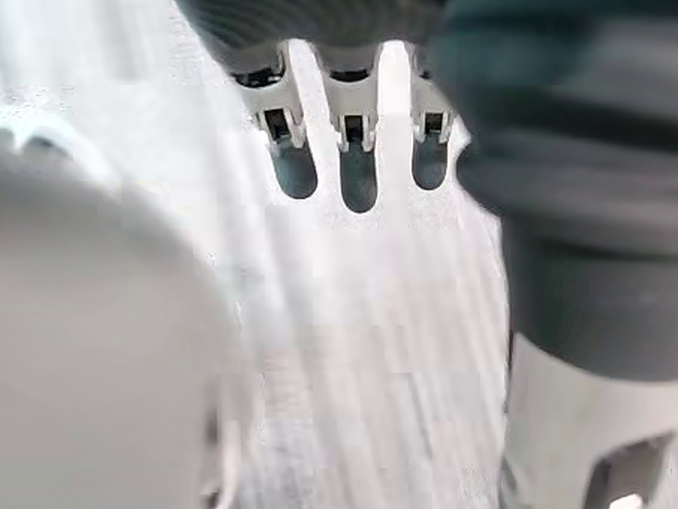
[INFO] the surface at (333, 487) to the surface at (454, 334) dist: 25.9cm.
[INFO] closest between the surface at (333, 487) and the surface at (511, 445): The surface at (511, 445).
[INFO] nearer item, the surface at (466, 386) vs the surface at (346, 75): The surface at (346, 75).
